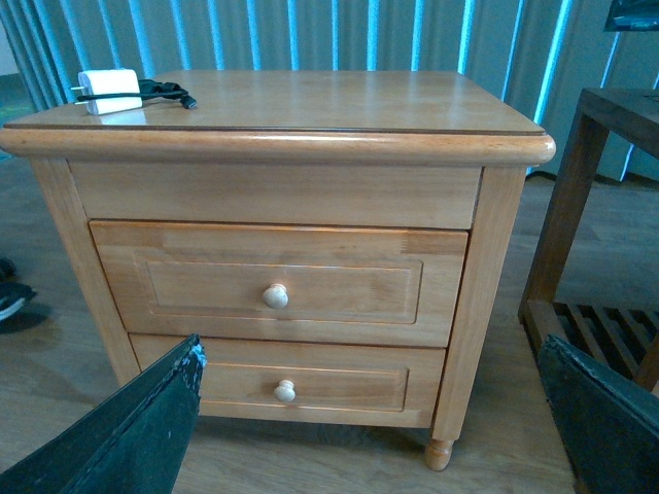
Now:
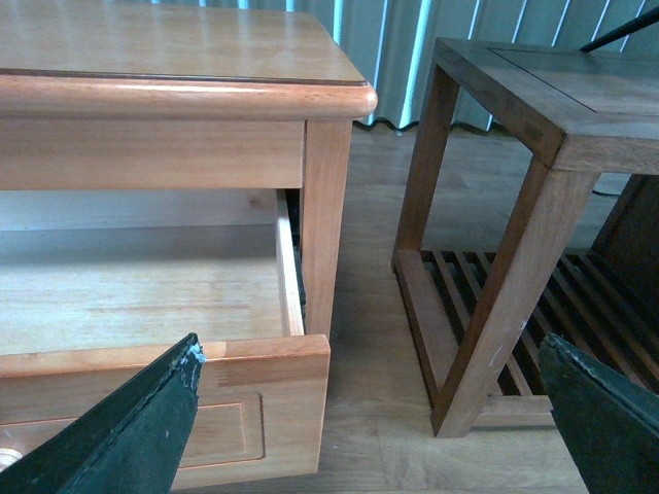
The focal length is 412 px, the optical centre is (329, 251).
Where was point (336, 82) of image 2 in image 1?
[516, 133]
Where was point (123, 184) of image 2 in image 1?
[314, 220]
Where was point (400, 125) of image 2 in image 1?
hidden
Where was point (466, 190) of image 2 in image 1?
[599, 243]
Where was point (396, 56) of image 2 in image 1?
[519, 106]
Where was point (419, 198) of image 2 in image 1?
[555, 247]
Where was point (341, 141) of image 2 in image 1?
[514, 186]
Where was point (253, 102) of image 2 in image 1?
[441, 151]
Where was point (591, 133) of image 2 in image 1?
out of view
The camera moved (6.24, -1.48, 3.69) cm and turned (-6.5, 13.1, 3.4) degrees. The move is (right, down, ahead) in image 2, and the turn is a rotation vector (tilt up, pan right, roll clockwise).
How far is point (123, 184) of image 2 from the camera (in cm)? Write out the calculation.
In image 1: (314, 220)
Lens distortion: small
Without the rotation = (314, 220) rotated by (6.5, -13.1, -3.4) degrees = (213, 174)
Disparity in x = 213 − 123 = 90 px
Pixels from centre = 213 − 329 = -116 px
Depth = (focal length × move right − pixels from centre × move ahead) ÷ disparity = (412 × 6.24 − (-116) × 3.69) ÷ 90 = (2570.88 − (-428.04)) ÷ 90 = 2998.92 ÷ 90 = 33.3 cm
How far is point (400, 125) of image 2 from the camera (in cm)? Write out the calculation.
In image 1: hidden, so can't triangulate
Depth ≈ 166.3 cm
